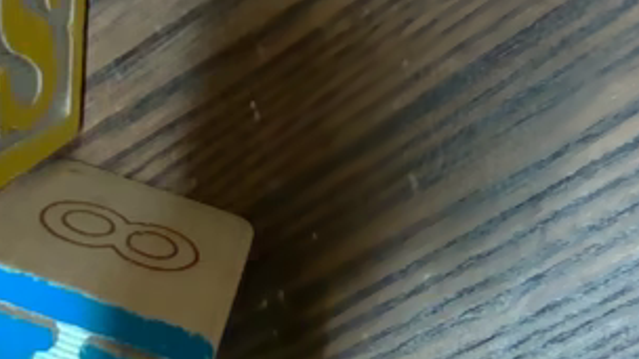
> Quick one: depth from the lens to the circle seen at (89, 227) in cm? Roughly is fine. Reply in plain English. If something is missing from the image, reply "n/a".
Roughly 8 centimetres.
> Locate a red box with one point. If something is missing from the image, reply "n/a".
n/a
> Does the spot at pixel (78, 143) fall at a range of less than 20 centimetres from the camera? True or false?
True
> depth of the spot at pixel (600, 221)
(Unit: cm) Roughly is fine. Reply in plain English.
Somewhere near 9 centimetres.
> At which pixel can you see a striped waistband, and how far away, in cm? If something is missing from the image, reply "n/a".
n/a
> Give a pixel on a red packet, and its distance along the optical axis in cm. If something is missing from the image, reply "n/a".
n/a
